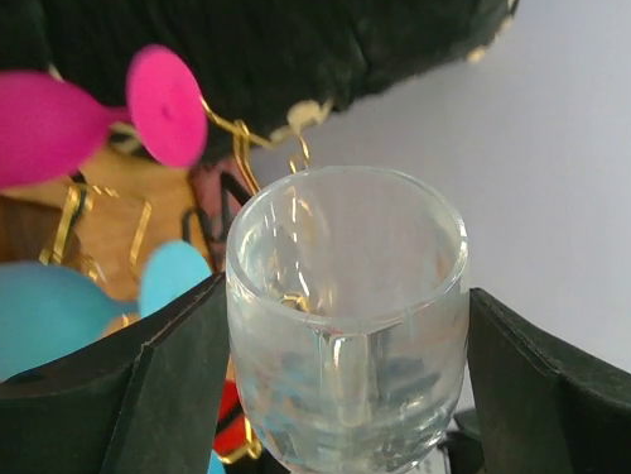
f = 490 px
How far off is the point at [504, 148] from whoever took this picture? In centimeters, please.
81 centimeters.
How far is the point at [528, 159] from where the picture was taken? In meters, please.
0.80 meters.
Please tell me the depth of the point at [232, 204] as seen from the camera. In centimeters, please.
42 centimeters.
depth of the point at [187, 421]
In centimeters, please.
10 centimeters.
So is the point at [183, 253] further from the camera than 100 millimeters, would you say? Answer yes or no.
Yes.
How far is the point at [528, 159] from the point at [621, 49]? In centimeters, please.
21 centimeters.
